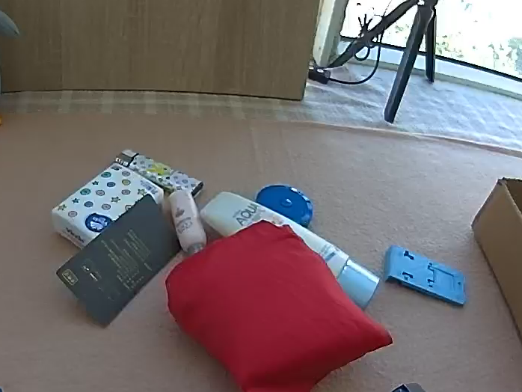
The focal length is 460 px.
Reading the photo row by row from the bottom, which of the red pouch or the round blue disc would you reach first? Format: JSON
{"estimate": "the red pouch"}
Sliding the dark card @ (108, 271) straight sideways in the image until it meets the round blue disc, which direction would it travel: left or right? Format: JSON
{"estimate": "right"}
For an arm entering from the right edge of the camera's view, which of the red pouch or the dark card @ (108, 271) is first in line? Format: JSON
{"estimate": "the red pouch"}
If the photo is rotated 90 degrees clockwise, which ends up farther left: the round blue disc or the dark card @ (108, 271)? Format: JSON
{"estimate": "the dark card"}
